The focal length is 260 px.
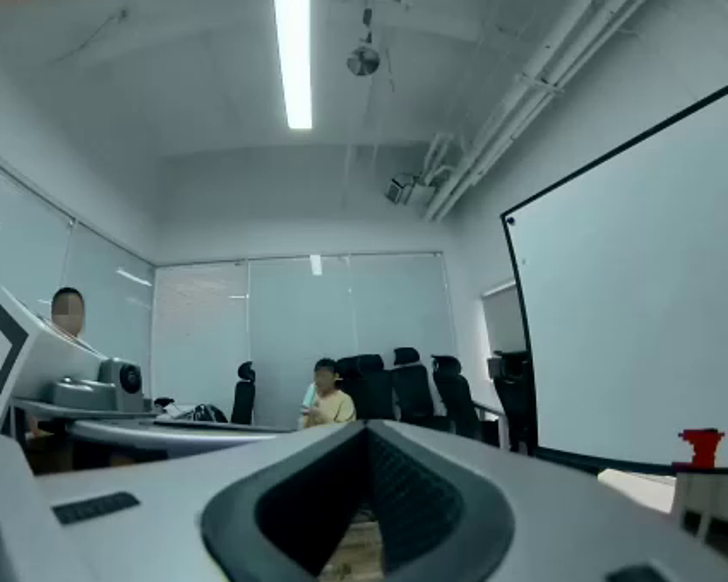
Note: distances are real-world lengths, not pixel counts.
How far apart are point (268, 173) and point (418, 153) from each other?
1.986 m

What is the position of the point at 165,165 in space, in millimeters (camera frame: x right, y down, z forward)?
(-2665, -1717, 2796)

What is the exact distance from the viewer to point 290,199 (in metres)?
2.977

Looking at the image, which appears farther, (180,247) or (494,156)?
(180,247)

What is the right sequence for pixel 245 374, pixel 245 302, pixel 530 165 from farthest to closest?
pixel 245 302
pixel 245 374
pixel 530 165

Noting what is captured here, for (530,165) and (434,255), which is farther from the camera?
(434,255)

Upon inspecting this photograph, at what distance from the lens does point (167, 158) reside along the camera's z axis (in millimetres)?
2729

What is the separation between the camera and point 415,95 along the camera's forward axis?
215.5cm

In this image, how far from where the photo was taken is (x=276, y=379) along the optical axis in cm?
252.7

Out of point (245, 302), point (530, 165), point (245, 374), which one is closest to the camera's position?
point (530, 165)

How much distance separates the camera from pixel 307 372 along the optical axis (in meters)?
2.586

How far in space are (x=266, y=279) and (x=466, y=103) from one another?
2.762 meters

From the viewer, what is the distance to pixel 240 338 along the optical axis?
101.35 inches

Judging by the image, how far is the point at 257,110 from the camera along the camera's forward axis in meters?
2.241

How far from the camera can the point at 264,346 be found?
101.89 inches

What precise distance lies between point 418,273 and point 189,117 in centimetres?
308.1

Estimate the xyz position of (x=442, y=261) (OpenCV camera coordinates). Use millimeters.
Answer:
(953, -366, 3056)

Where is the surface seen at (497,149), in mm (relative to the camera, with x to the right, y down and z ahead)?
(1115, -1188, 1887)

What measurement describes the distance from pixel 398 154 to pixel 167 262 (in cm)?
321.3

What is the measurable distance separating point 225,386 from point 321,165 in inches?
112.11

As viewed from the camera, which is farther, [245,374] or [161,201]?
[161,201]

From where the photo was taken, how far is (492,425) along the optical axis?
166.3 cm

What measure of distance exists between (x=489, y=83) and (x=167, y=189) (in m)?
3.870
